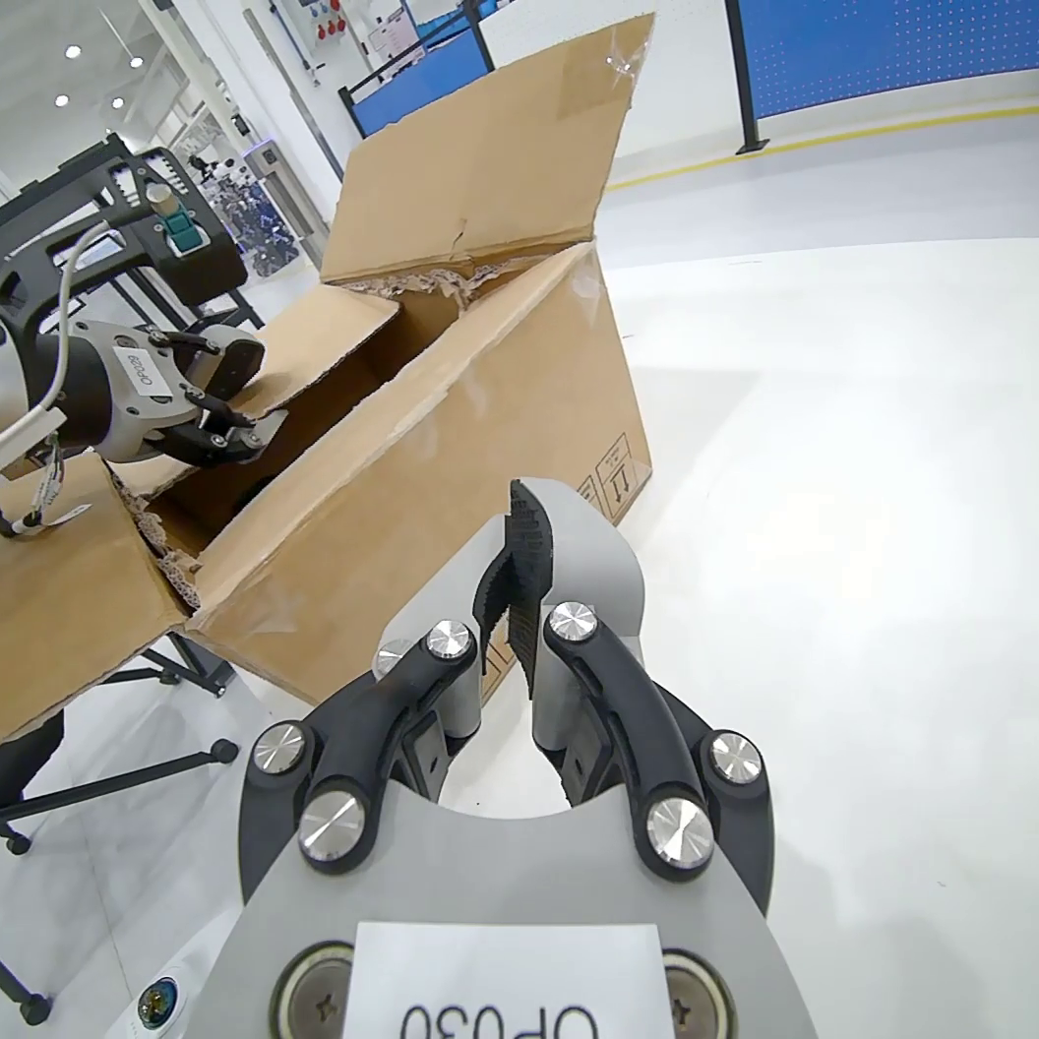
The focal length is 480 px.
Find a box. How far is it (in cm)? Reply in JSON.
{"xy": [457, 358], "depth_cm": 20.8}
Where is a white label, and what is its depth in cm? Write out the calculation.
Pixel: (421, 979)
Edge pixels: (351, 980), (664, 980)
Span in pixels = 664 - 351 = 313 px
Real span ≈ 3.2 cm
Distance = focal length * real span / span in pixels = 480 * 3.2 / 313 = 4.9 cm
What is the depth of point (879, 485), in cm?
25.1
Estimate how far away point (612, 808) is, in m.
0.062
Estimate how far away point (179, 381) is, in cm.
27.1
